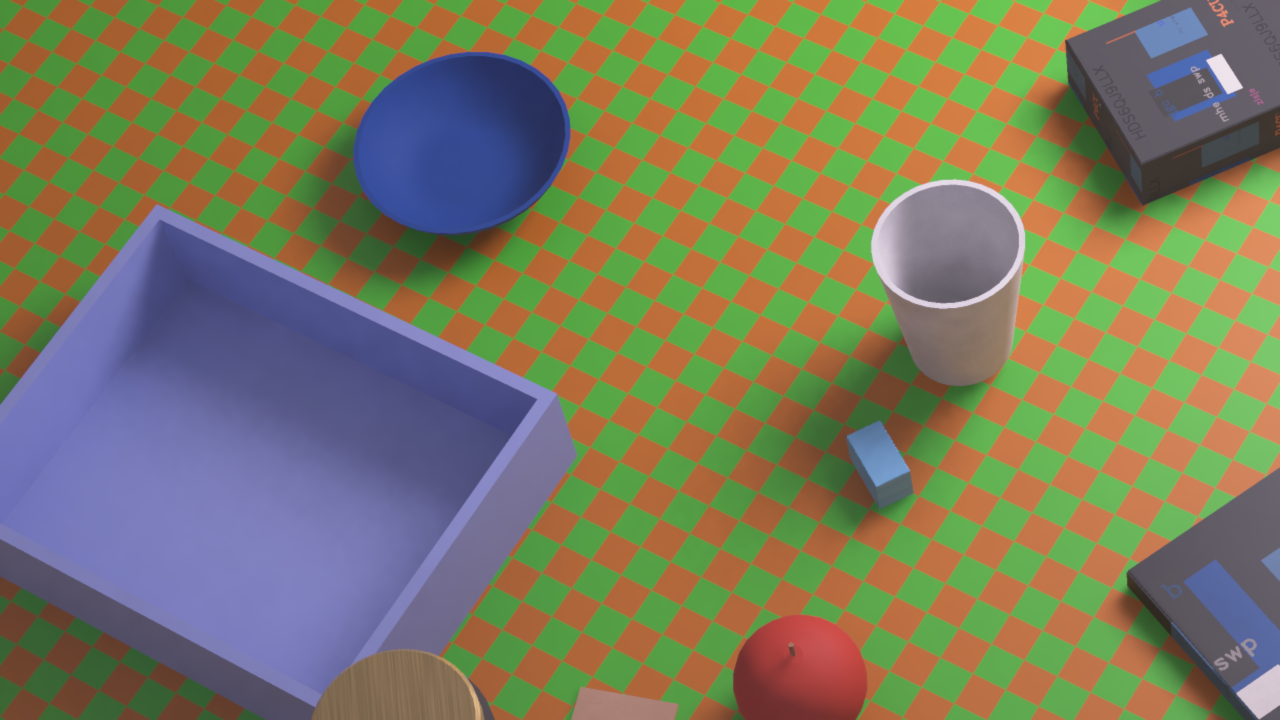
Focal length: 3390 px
### how far the bowl located at (462,143) from the block located at (880,464)
Use centimeters. Answer in a sentence.
A straight line from the bowl located at (462,143) to the block located at (880,464) would be 33 cm long.

### does the cup located at (952,265) exceed 400 cm in distance from the camera
no

### Estimate the camera's range to the bowl located at (462,143). Use centimeters. Answer in a sentence.
Along the camera's viewing axis, the bowl located at (462,143) is 191 cm out.

### What is the depth value of point (961,232)? Use centimeters. Answer in a sentence.
Looking through the camera, point (961,232) is about 177 cm away.

### Tell me how far into the scene the block located at (880,464) sits, measured from the camera. Use centimeters. Answer in a sentence.
The z-distance from the camera to the block located at (880,464) is 174 cm.

### Find the distance between point (714,150) and the camera. Use centimeters. Answer in a sentence.
As far as I can tell, point (714,150) is 189 cm from the camera.

